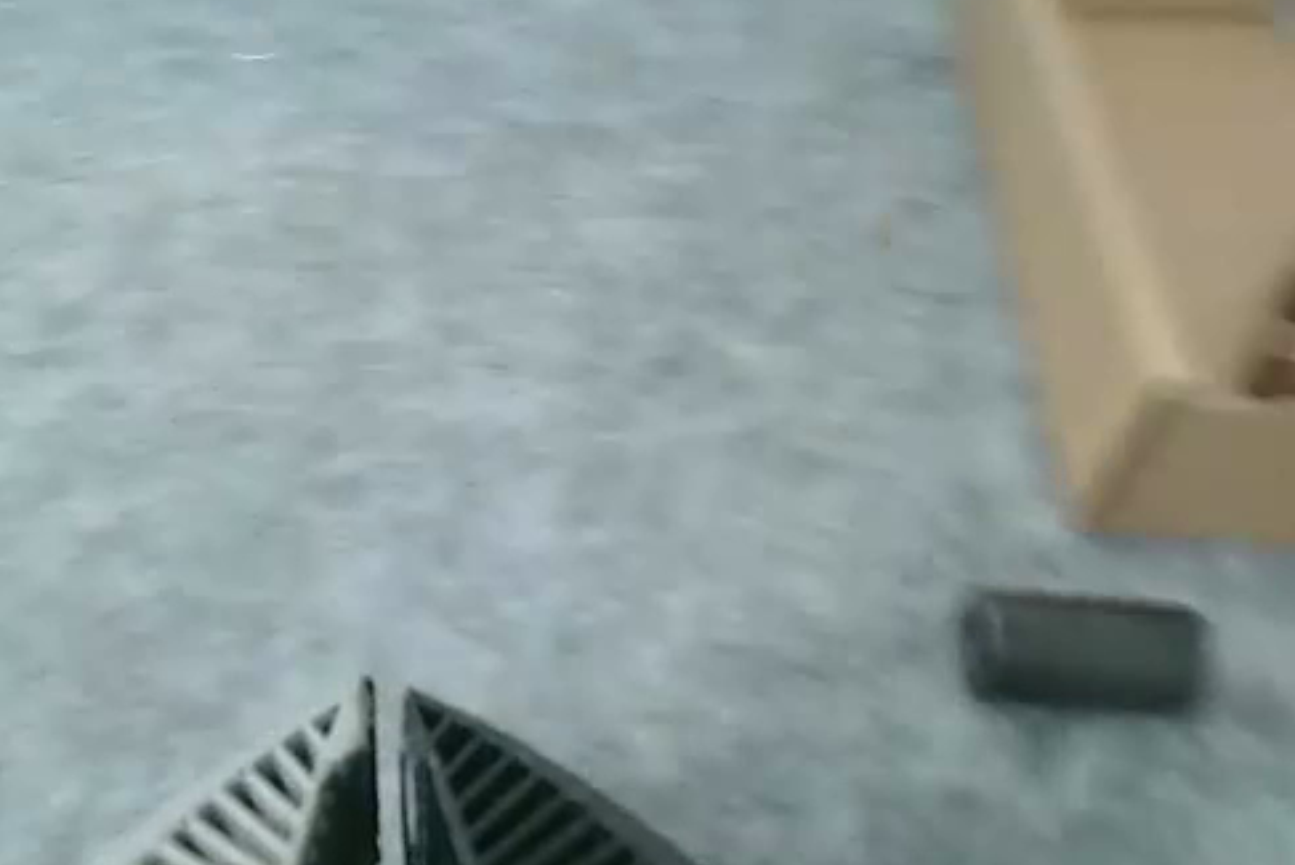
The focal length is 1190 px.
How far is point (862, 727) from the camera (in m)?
0.183
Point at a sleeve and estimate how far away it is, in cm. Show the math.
Pixel: (1080, 650)
Edges: (1079, 708), (1087, 594)
Size in the image = √((1087 - 1079)² + (708 - 594)²) = 114 px
Actual size ≈ 1.7 cm
Depth = focal length × actual size / size in the image = 1190 × 1.7 / 114 = 17.7 cm
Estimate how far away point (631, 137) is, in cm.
24.3
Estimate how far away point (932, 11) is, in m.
0.261
